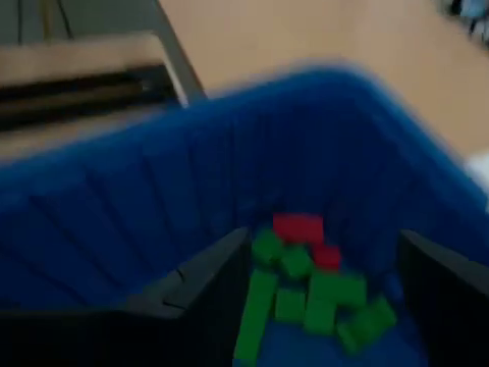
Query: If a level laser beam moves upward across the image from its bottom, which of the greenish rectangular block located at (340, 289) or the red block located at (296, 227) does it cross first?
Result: The greenish rectangular block
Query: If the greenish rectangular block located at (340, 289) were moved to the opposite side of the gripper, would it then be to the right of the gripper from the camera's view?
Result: No
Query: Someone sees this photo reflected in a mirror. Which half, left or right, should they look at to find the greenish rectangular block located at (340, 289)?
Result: Left
